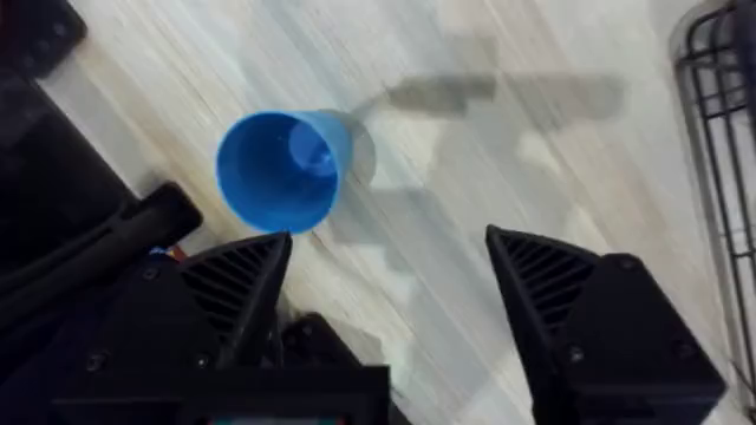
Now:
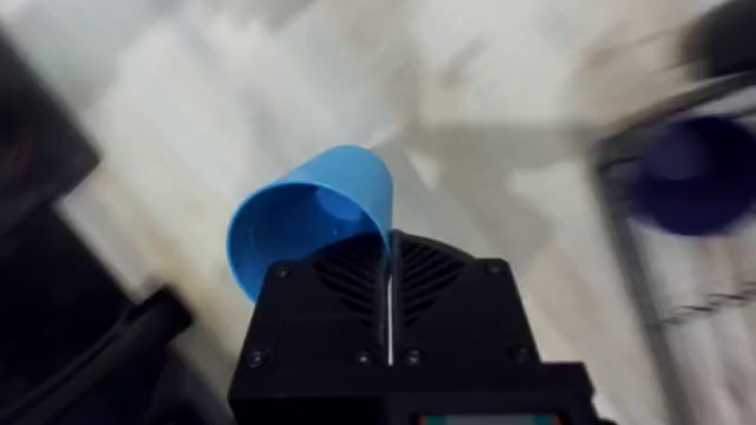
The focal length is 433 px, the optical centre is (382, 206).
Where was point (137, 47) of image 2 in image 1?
out of view
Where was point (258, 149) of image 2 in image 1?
[272, 20]
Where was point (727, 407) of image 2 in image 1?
out of view
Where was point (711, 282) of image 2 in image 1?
out of view
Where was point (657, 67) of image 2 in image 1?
out of view
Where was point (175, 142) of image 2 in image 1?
[173, 9]
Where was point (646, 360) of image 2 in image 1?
[712, 291]
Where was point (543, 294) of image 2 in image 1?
[602, 210]
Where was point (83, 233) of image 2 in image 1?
[71, 120]
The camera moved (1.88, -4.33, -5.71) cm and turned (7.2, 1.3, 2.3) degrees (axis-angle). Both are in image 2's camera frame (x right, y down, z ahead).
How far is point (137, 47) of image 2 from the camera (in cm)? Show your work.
Match in image 1: out of view, so can't triangulate
Estimated depth ≈ 38.6 cm
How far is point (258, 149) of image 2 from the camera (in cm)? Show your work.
Match in image 1: (272, 20)
Lens distortion: small
Without the rotation = (272, 20) rotated by (-7.2, -1.3, -2.3) degrees = (260, 85)
Parallax in y = 85 − 149 = -64 px
Pixels from centre = 85 − 206 = -121 px
Depth = (focal length × move down − pixels from centre × move ahead) / parallax = (433 × (-4.33) − (-121) × (-5.71)) / (-64) = (-1874.89 − 690.91) / (-64) = -2565.8 / (-64) = 40.1 cm
